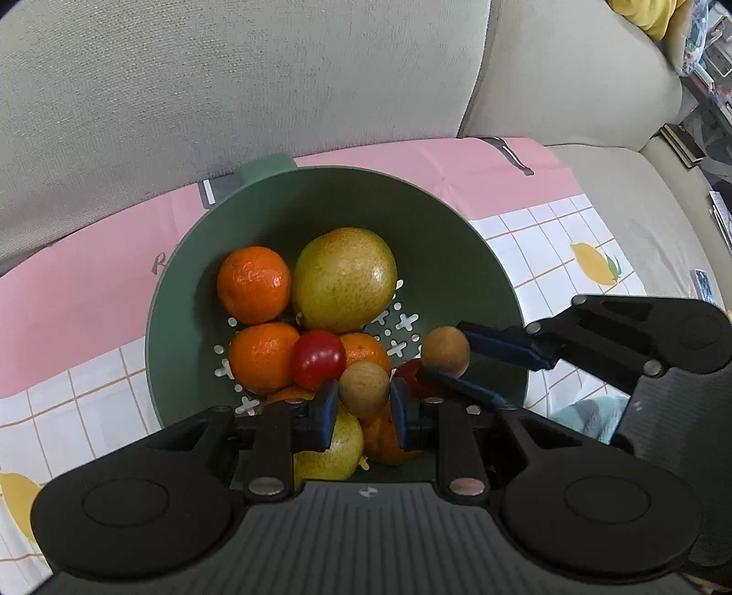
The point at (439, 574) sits 3.9 centimeters from the camera.
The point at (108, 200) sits 20.7 centimeters from the camera.
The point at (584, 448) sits 6.0 centimeters from the camera.
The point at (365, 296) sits 18.8 centimeters from the camera.
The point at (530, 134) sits 40.4 centimeters from the camera.
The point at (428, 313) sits 23.8 centimeters from the camera.
